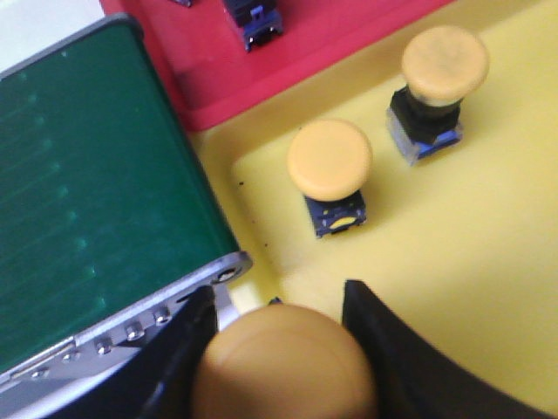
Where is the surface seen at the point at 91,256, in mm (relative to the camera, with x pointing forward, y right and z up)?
(198, -85, -26)

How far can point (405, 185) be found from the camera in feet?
0.85

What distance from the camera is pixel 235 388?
0.269 ft

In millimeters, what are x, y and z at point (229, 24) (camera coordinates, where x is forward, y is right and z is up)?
(313, -34, 126)

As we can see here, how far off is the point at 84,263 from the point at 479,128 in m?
0.23

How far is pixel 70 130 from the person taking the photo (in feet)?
0.73

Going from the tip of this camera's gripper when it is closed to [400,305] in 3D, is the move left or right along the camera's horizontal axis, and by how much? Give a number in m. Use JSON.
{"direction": "right", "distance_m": 0.065}

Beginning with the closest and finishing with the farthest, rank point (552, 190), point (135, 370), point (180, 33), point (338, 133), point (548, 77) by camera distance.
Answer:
point (135, 370)
point (338, 133)
point (552, 190)
point (548, 77)
point (180, 33)

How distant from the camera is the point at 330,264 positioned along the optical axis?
25.0 centimetres

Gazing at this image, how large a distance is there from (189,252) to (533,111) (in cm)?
21.9

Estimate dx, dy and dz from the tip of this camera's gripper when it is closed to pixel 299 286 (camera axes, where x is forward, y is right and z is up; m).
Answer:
(0.131, 0.010, -0.018)

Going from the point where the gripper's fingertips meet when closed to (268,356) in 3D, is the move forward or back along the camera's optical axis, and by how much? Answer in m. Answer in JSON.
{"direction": "back", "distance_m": 0.033}

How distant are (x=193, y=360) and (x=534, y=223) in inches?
8.82

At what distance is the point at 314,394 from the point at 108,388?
36 millimetres

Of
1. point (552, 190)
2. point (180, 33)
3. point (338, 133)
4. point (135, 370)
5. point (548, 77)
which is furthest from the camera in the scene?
point (180, 33)

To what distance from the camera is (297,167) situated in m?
0.19

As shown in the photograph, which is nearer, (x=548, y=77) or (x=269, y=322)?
(x=269, y=322)

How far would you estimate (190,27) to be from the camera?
320mm

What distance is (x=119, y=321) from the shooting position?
185 millimetres

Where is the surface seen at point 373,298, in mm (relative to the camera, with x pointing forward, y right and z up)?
(102, 23, -23)

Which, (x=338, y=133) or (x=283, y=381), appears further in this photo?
(x=338, y=133)

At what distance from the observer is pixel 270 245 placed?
0.26 metres

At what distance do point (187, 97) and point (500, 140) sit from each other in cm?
20.3

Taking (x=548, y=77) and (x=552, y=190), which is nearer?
(x=552, y=190)

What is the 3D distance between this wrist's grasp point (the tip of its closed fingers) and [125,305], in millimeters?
101

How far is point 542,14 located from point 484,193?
0.13 metres

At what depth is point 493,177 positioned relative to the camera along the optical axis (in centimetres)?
25.2
